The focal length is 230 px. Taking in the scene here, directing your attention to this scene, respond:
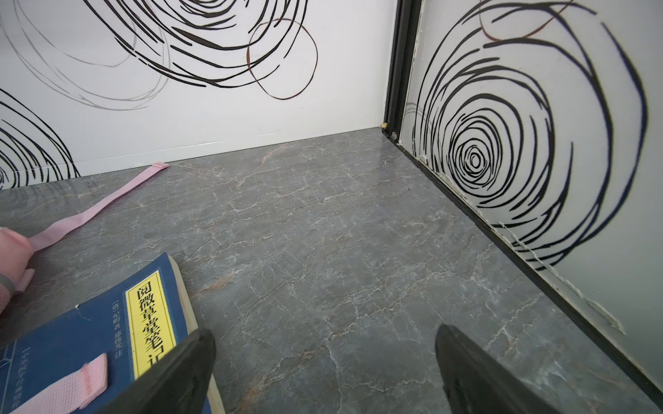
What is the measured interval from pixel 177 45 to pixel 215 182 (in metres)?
0.214

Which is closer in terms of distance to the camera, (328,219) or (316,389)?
(316,389)

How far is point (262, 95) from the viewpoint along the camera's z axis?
0.429m

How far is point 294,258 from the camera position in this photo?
0.803 ft

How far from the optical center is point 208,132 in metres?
0.444

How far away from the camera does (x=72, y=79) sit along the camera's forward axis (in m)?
0.361

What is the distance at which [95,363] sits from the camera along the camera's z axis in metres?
0.172

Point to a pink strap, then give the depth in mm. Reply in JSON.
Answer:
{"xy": [71, 387], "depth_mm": 162}

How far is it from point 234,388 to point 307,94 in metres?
0.429

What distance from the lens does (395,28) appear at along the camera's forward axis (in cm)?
41.1

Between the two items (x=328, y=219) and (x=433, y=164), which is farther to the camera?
(x=433, y=164)

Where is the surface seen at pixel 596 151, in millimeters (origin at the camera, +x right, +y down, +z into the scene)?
(238, -44, 202)

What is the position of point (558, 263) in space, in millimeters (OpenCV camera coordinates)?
(250, 57, 246)

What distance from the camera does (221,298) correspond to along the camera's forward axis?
0.712ft

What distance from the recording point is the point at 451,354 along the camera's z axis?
83 millimetres

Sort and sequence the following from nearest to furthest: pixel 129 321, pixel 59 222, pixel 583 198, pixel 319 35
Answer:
pixel 129 321
pixel 583 198
pixel 59 222
pixel 319 35

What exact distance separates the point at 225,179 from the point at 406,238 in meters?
0.279

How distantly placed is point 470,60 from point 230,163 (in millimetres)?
385
